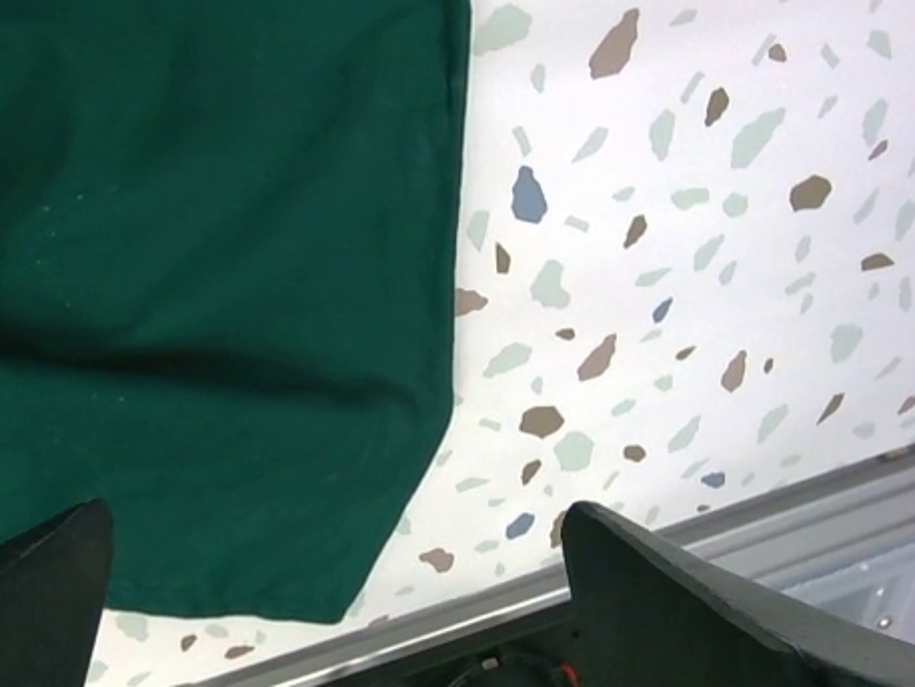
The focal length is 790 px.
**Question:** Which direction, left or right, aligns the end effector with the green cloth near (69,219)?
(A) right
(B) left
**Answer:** B

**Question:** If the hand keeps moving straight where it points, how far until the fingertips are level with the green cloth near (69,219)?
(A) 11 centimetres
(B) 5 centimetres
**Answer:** A

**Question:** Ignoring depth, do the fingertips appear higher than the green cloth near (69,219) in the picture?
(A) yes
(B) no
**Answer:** B

